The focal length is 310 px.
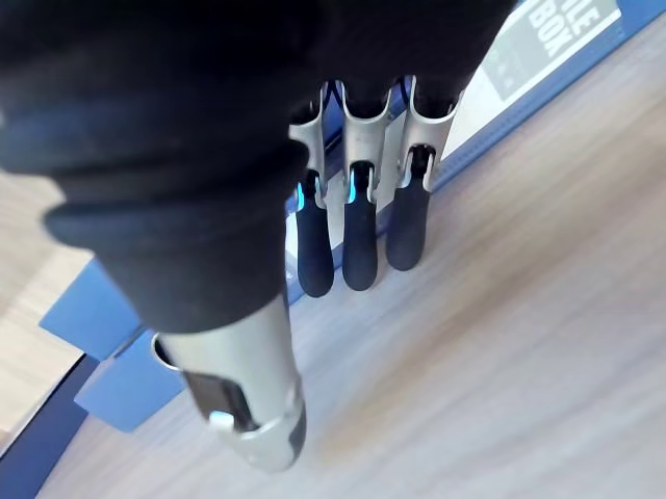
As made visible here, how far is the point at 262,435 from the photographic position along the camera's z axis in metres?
0.076

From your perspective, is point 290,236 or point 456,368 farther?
point 290,236

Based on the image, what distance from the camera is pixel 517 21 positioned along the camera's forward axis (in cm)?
13.2

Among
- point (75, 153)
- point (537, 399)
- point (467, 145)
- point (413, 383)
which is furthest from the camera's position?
point (467, 145)

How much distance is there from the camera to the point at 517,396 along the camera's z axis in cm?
6.6

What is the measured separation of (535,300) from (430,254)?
42mm

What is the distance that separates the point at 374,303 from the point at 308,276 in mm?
35

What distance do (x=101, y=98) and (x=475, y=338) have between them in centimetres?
8.9

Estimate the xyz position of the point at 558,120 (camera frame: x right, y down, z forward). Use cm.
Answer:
(9.3, -5.6, 12.3)

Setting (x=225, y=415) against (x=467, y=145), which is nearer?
(x=225, y=415)

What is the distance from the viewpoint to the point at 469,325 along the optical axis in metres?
0.085

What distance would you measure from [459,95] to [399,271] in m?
0.066

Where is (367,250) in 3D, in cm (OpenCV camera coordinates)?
(2.1, -0.5, 14.4)

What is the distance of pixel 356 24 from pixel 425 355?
79mm

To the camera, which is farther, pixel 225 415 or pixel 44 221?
pixel 225 415

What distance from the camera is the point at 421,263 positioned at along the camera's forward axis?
11.8 cm

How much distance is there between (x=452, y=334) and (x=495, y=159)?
80 mm

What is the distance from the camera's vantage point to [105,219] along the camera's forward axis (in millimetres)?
47

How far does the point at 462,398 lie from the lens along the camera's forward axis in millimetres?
73

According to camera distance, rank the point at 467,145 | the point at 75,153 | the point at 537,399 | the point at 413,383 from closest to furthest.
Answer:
1. the point at 75,153
2. the point at 537,399
3. the point at 413,383
4. the point at 467,145

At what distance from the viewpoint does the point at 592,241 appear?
77mm

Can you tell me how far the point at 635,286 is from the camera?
6.4 cm

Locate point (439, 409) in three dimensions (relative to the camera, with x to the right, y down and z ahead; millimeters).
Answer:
(28, 36, 76)
